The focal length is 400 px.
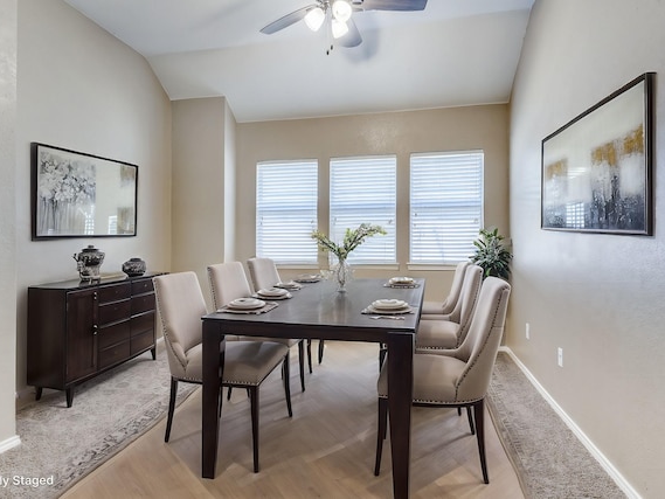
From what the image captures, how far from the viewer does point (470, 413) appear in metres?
2.56

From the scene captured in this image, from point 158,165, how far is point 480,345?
419 centimetres

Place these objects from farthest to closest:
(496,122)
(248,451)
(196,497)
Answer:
(496,122), (248,451), (196,497)

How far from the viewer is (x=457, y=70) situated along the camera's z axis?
4.31m

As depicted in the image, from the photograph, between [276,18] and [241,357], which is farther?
[276,18]

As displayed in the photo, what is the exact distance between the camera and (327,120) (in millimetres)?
5032

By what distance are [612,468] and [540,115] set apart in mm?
2623

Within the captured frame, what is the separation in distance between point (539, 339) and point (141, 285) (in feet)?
11.7

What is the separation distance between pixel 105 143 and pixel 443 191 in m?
3.69

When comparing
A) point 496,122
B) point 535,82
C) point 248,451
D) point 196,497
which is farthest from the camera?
point 496,122

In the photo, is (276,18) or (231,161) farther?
(231,161)

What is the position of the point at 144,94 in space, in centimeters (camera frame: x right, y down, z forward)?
(-213, -175, 446)

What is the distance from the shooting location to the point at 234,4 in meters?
3.54

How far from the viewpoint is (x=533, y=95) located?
11.9 feet

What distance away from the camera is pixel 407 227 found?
4.87 m

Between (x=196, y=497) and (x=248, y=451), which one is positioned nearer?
(x=196, y=497)

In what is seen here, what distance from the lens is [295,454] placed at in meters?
2.34

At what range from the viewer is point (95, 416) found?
2.75 m

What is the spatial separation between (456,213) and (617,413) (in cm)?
294

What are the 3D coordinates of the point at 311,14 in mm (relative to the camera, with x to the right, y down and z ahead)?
(-141, -1548, 2640)

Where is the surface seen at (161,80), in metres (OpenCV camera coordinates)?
(-2.03, -2.01, 4.70)

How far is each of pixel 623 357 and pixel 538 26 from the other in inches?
112

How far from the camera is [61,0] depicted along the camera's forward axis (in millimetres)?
3372
